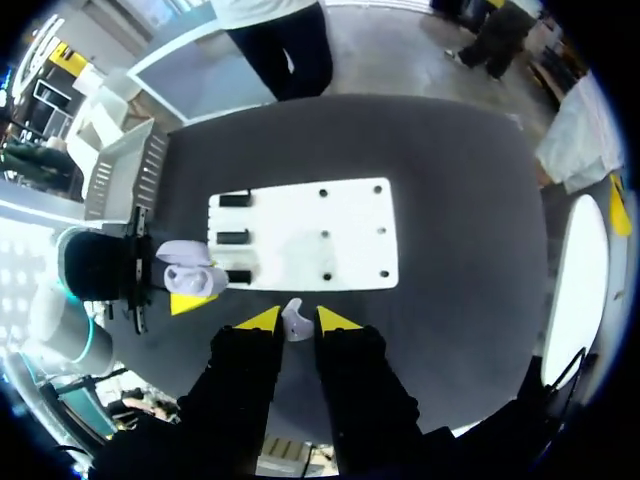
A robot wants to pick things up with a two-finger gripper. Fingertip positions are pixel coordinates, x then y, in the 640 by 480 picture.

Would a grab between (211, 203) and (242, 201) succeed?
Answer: No

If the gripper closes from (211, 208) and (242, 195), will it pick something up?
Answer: No

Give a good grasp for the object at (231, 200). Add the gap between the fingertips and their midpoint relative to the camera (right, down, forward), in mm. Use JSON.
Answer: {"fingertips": [[238, 214], [240, 190]], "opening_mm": 39, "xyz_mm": [-109, -50, 324]}

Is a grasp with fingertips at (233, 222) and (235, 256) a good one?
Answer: Yes

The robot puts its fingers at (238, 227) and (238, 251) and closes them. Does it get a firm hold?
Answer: Yes

